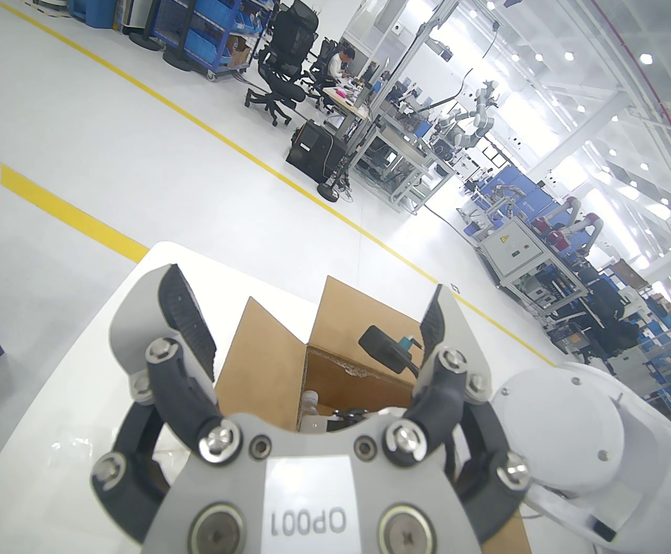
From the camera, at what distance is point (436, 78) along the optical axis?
495.3 centimetres

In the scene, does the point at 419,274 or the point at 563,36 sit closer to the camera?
the point at 419,274

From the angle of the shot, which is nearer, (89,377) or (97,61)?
(89,377)

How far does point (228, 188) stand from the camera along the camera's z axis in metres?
1.784

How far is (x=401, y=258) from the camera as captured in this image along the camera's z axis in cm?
267.2

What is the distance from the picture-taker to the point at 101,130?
141.6cm

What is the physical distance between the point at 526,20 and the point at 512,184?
10.493ft

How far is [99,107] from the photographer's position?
1523 millimetres

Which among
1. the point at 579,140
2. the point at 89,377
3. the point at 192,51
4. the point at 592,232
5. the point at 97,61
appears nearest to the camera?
the point at 89,377

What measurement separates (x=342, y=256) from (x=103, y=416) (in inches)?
72.35

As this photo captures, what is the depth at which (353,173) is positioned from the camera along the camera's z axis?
3.527m

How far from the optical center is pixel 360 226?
2.606 meters

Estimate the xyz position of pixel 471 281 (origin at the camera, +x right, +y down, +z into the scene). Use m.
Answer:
(2.154, 0.121, 3.492)

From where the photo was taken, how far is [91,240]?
3.348 ft

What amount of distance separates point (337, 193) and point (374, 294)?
125.5 centimetres

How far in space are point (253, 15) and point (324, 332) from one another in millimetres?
3886

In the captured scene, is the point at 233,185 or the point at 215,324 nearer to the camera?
the point at 215,324

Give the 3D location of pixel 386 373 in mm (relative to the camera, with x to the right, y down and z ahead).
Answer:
(110, 165, 407)

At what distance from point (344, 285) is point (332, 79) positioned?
375.1cm

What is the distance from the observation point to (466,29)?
15.619 feet

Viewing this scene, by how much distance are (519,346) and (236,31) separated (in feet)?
16.255

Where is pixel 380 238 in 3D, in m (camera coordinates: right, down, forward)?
(0.670, -0.371, 2.705)

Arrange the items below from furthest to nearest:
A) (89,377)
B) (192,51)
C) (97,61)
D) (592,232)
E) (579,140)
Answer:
1. (579,140)
2. (592,232)
3. (192,51)
4. (97,61)
5. (89,377)
